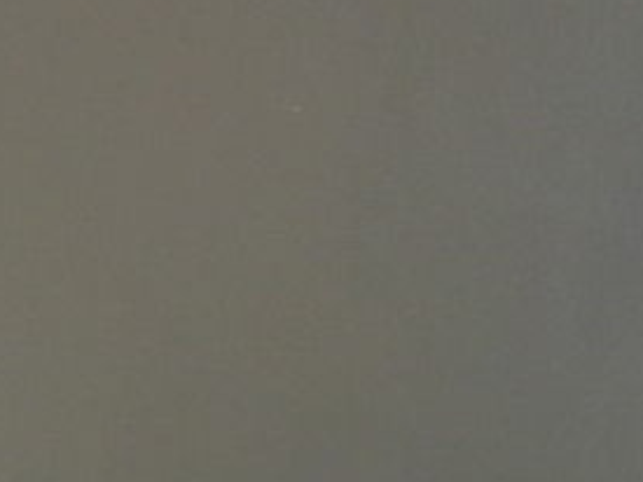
If you measured straight from pixel (384, 71) to pixel (379, 230) with a ruler, what would you get in centimetres? 4.9
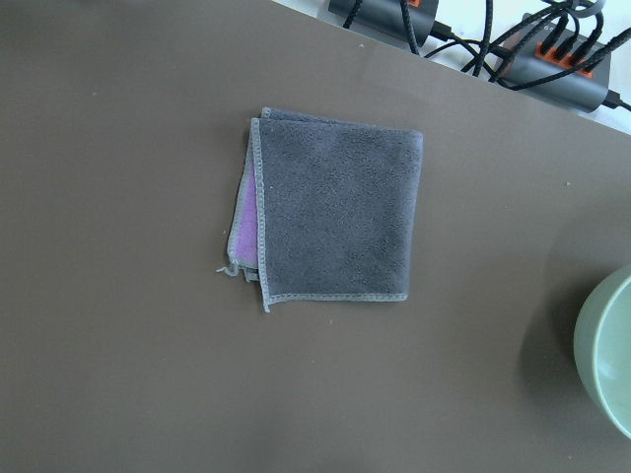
If you measured straight from pixel (462, 287) to pixel (516, 87) with a ruler, what would you get in centimetres? 18.7
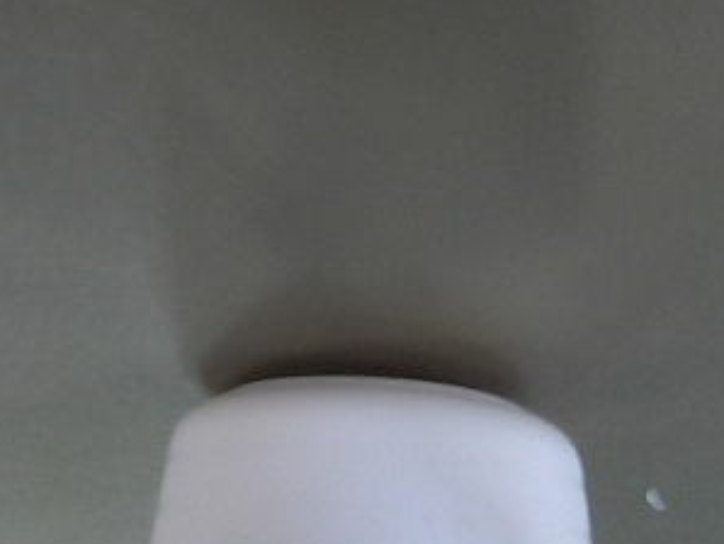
If you measured straight from pixel (47, 83) to pixel (720, 438) with a ruler, what would you get in centimetres? 12.7
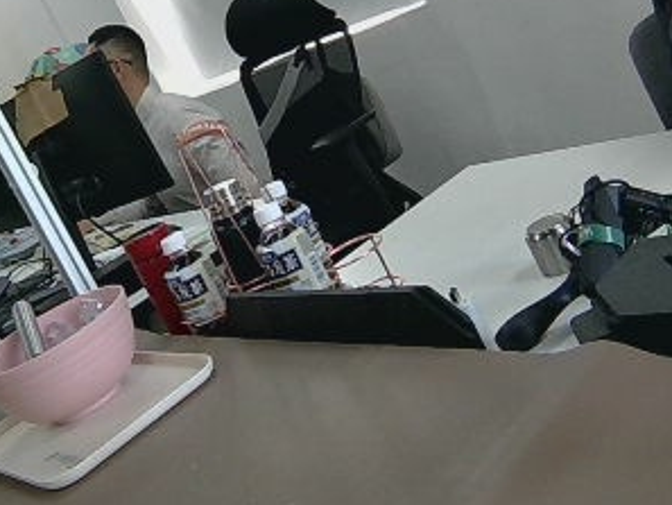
If you measured straight from pixel (143, 420) to pixel (105, 388) with a ruler, what would you get in centimetres? 13.3
